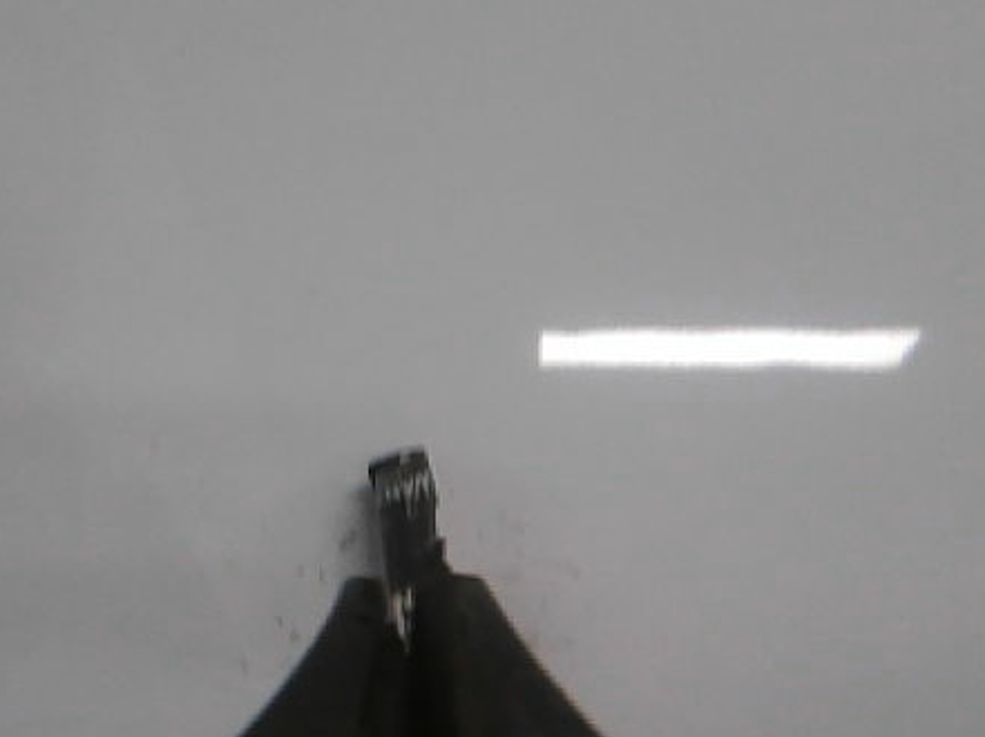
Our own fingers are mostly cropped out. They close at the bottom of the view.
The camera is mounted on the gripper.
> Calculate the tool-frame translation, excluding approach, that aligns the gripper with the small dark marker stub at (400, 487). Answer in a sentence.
Move the gripper 0.003 m to the left and 0.084 m down.
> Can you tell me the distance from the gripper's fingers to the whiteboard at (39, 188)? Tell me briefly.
0.318 m.
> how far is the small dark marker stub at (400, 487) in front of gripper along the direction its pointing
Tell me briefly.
Close to 0.245 m.
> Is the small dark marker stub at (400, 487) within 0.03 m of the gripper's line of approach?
no
